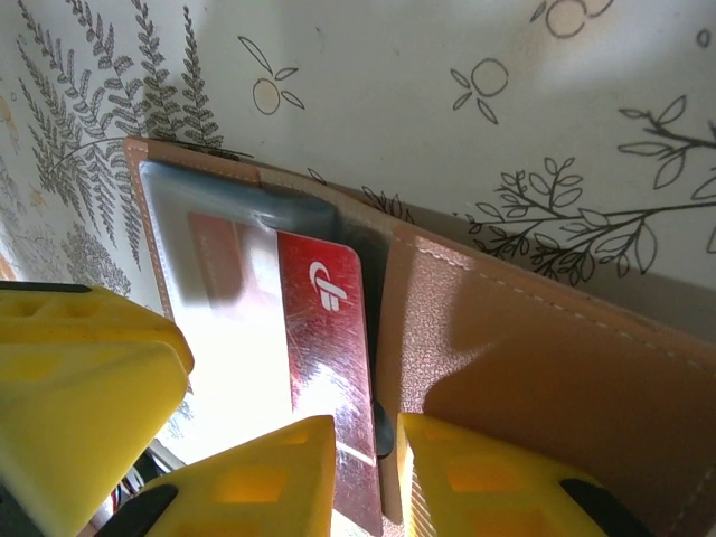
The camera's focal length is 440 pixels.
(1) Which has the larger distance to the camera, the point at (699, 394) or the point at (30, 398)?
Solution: point at (30, 398)
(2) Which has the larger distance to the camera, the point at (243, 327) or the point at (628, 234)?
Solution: point at (243, 327)
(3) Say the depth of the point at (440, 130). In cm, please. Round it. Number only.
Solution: 8
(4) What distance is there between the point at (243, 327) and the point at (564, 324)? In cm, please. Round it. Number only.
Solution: 8
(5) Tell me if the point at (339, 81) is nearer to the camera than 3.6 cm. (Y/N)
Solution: N
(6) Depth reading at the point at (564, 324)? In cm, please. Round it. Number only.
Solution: 7
